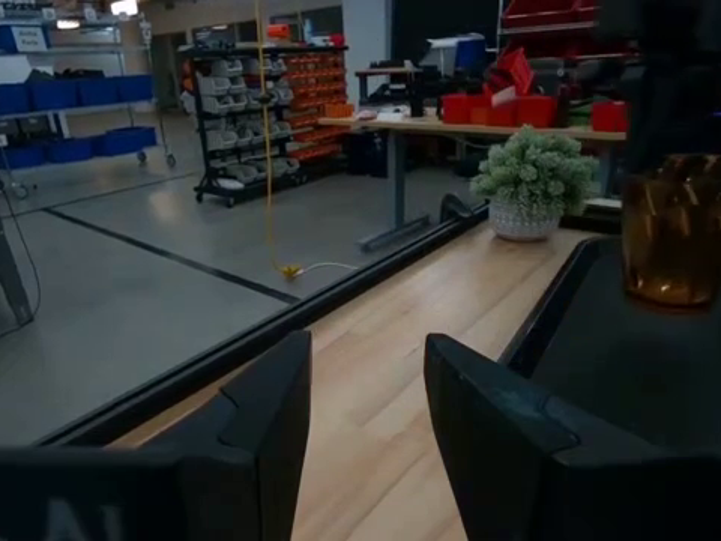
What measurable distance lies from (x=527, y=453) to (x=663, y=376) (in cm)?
38.6

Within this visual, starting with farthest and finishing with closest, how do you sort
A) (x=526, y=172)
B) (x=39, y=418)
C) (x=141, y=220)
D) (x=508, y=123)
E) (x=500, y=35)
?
(x=500, y=35) → (x=141, y=220) → (x=508, y=123) → (x=39, y=418) → (x=526, y=172)

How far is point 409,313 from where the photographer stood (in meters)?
0.489

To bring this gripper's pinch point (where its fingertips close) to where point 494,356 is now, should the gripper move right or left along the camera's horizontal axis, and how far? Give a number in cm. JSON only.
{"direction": "right", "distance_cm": 10.9}

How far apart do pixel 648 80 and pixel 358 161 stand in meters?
4.095

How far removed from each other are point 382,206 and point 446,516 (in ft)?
11.127

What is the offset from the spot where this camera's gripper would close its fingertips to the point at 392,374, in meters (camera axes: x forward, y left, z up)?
(0.286, -0.022, -0.064)

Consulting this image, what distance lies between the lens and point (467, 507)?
8.5 centimetres

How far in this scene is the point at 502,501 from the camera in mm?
73

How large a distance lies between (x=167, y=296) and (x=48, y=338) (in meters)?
0.543

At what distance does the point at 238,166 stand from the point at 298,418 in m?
3.961

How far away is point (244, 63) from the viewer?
3660 millimetres

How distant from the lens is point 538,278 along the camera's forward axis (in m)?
0.552

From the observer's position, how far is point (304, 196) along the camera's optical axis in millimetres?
3935

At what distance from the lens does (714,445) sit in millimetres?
318

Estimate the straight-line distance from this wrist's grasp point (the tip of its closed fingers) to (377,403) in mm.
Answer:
268

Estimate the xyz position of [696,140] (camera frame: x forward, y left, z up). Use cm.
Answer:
(41.5, -27.6, 10.7)

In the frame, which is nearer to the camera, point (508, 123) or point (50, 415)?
point (50, 415)

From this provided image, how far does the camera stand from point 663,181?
0.404m

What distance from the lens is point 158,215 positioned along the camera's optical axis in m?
3.604

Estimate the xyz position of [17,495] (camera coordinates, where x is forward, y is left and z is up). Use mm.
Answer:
(34, 25, -16)

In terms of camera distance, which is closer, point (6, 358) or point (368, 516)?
point (368, 516)

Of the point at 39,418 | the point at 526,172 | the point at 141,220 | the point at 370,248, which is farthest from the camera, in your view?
the point at 141,220

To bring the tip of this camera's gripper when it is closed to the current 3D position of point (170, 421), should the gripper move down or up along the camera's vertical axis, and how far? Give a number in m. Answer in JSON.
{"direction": "down", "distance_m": 0.092}

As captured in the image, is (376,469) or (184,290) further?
(184,290)

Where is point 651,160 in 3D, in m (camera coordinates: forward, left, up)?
(0.423, -0.244, 0.093)

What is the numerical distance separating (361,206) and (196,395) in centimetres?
330.4
